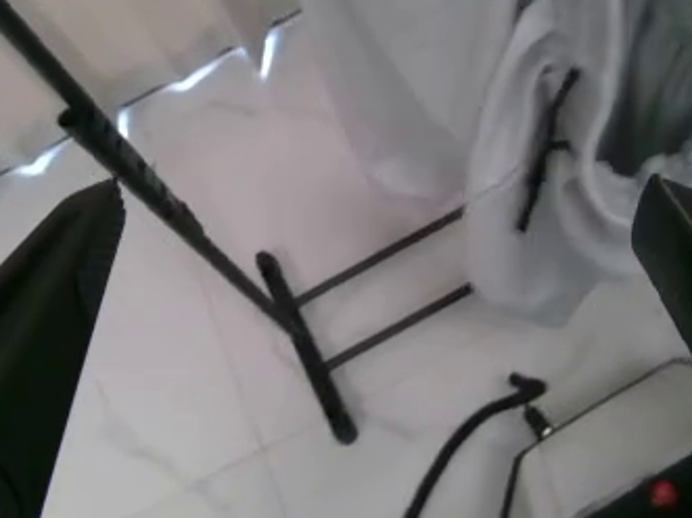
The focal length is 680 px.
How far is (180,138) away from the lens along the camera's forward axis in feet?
5.186

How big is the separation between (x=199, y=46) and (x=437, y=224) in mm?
741

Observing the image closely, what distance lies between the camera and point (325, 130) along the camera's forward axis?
1492 millimetres

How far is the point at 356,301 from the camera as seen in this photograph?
1.319 meters

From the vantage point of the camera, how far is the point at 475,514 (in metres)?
1.130

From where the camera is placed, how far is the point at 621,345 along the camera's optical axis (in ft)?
3.886

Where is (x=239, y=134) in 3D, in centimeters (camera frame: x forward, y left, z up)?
(154.8, 24.5, 28.5)

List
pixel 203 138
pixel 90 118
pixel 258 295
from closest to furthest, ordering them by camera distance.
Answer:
pixel 90 118 < pixel 258 295 < pixel 203 138

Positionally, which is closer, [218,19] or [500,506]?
[500,506]

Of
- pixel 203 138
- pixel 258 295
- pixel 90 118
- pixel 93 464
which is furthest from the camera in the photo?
pixel 203 138

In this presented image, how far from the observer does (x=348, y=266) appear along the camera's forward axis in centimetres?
135.3

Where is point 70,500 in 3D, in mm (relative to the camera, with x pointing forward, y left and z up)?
(1286, 516, -450)

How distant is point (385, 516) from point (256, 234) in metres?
0.604

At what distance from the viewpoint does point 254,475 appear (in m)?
1.232

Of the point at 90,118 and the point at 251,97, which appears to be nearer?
the point at 90,118

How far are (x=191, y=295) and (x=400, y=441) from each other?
519 millimetres

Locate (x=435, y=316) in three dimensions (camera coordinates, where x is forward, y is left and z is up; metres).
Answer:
(1.274, -0.163, -0.104)

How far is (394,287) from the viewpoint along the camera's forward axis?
1.314m

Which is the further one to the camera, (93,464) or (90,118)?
(93,464)

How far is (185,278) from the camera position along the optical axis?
4.689 feet

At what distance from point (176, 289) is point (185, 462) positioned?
35.0 centimetres

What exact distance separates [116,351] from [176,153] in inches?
18.62

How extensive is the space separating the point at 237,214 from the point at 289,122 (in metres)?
0.247
